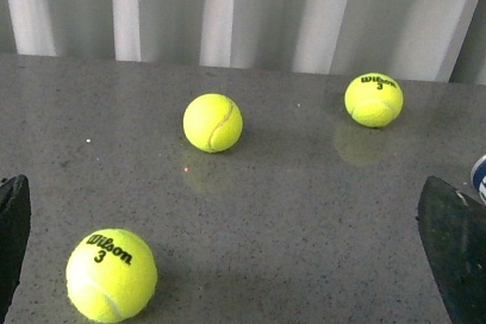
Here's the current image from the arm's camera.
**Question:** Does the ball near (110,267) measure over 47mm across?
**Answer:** yes

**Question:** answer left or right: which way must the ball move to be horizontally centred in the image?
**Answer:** right

